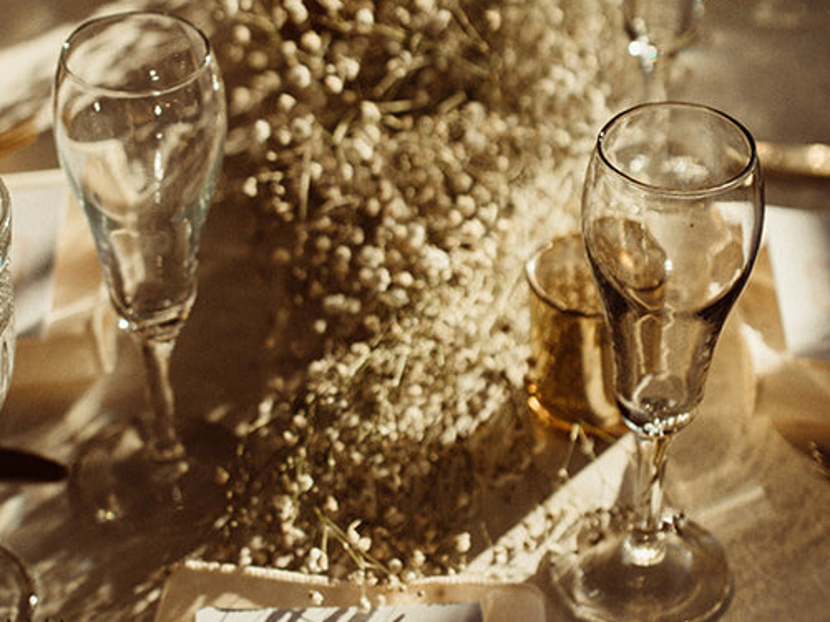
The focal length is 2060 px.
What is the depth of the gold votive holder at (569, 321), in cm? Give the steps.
Endpoints: (556, 237), (591, 433)
True span ≈ 11.5 cm
Span in the image = √((591 − 556)² + (433 − 237)²) = 199 px
Depth = focal length × true span ÷ span in the image = 2060 × 11.5 ÷ 199 = 119.0 cm
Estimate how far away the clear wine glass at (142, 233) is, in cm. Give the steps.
Endpoints: (139, 10), (139, 518)
True span ≈ 28.3 cm
Span in the image = 518 − 10 = 508 px
Depth = focal length × true span ÷ span in the image = 2060 × 28.3 ÷ 508 = 114.8 cm
